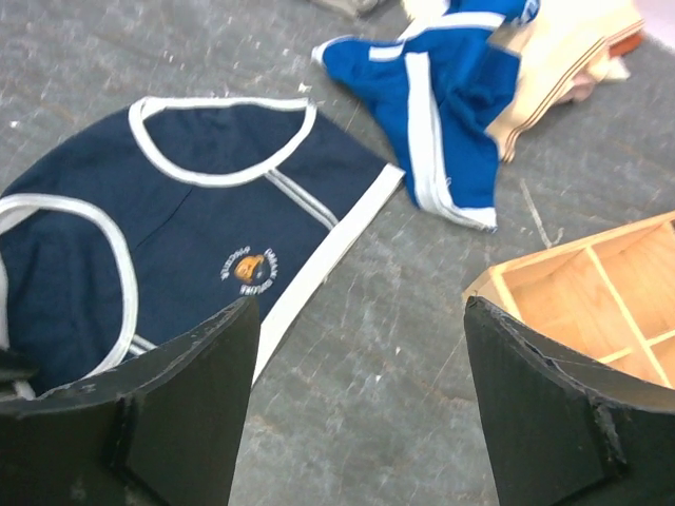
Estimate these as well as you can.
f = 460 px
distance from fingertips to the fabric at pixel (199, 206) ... 23 centimeters
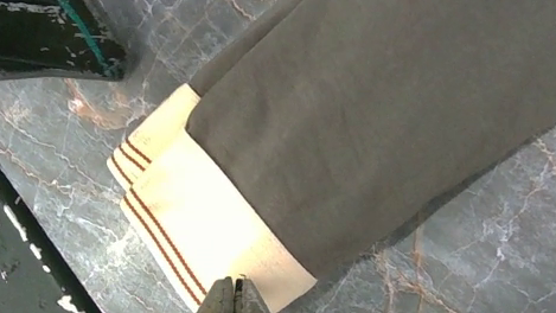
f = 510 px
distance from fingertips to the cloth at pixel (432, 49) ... 10 centimeters
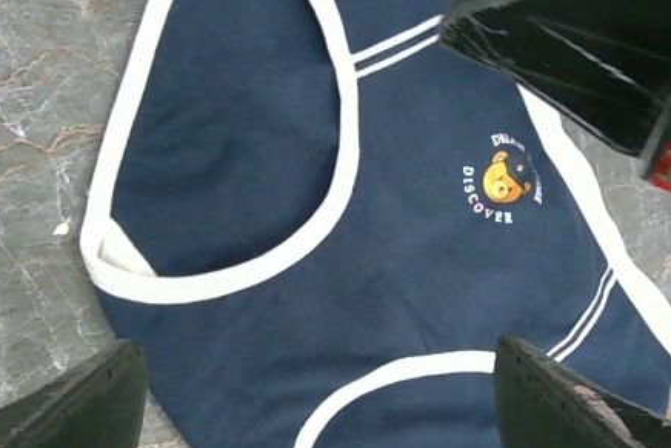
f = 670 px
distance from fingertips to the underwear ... 12 centimeters
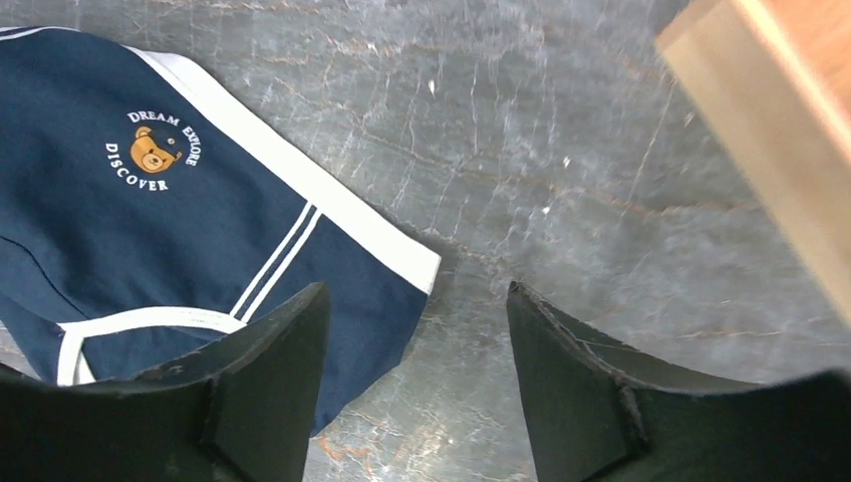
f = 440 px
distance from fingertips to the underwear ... 14 centimeters
